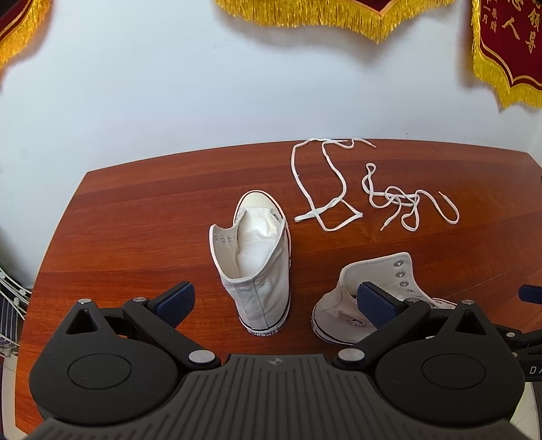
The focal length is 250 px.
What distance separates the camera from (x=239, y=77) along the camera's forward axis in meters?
0.503

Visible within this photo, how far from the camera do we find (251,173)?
0.552m

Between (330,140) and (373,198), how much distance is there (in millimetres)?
231

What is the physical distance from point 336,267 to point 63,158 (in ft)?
2.587

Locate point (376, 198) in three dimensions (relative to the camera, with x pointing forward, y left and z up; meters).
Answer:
(0.500, -0.204, 0.051)

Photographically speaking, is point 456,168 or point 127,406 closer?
point 127,406

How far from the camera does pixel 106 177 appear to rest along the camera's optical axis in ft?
1.851

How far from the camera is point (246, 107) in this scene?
56.3 centimetres

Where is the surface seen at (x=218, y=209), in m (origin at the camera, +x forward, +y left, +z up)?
(0.480, 0.113, 0.028)

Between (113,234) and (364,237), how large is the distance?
0.484 metres

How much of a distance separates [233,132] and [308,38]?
297 mm

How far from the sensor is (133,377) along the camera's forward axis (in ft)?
0.150

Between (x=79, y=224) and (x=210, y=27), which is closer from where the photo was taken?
(x=210, y=27)

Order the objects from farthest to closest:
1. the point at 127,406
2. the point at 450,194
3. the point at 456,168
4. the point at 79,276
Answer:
the point at 456,168 > the point at 450,194 > the point at 79,276 > the point at 127,406

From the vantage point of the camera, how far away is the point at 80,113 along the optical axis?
1.530ft

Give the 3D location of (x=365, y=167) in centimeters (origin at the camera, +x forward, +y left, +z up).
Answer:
(57.3, -20.8, 13.4)

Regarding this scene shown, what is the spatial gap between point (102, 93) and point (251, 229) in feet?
1.659

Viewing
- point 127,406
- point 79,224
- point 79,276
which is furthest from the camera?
point 79,224

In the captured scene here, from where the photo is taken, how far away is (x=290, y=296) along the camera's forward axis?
36.1cm

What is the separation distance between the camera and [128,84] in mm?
455

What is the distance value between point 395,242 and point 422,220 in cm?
9.8

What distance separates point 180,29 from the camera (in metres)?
0.391
